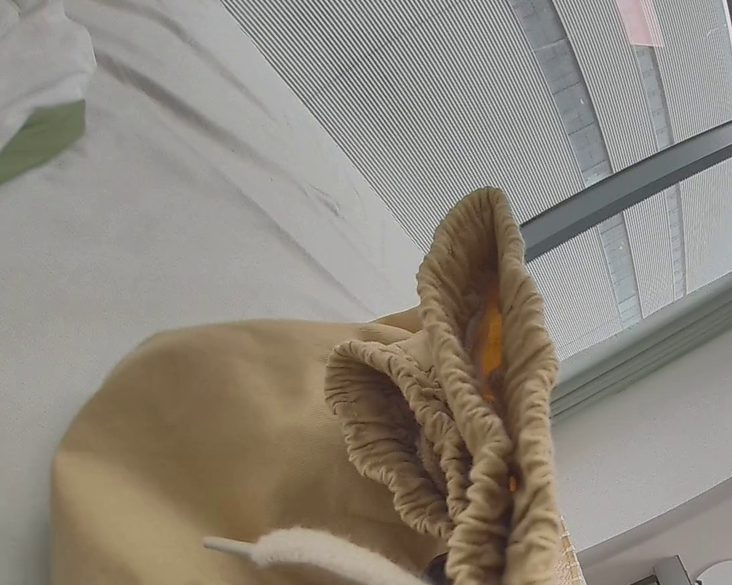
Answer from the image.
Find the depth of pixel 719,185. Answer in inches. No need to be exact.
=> about 42 inches
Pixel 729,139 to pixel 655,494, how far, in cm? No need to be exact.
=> about 176 centimetres
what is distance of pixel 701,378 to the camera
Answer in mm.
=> about 1257 millimetres
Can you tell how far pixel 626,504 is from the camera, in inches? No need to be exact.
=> about 47 inches
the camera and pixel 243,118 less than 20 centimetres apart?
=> no
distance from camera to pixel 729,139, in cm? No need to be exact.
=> about 92 centimetres
